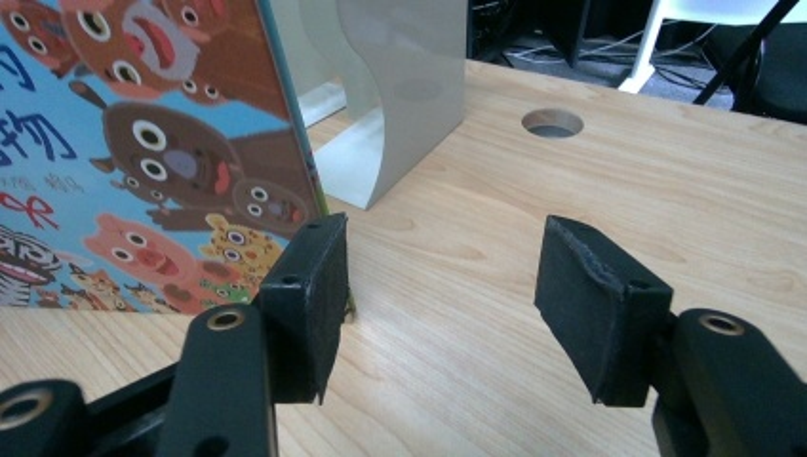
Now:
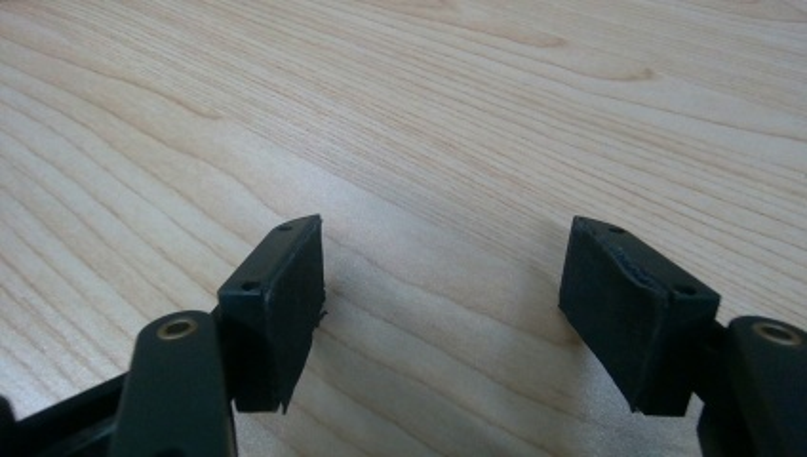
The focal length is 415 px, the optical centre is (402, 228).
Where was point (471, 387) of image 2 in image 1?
out of view
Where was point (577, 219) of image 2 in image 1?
on the gripper
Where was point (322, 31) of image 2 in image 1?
[447, 302]
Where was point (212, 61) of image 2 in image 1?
[370, 326]
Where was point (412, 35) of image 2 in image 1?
[513, 309]
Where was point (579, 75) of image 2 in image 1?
hidden
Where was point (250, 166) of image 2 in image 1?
[405, 425]
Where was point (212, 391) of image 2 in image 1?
on the gripper
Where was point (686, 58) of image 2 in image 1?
hidden
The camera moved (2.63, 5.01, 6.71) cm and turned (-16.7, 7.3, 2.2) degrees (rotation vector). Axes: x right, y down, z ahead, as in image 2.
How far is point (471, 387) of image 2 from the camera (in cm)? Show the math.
Match in image 1: out of view, so can't triangulate
Estimated depth ≈ 9.6 cm
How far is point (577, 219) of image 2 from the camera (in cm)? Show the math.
Match in image 1: it moves with the camera, so can't triangulate
Estimated depth ≈ 8.8 cm
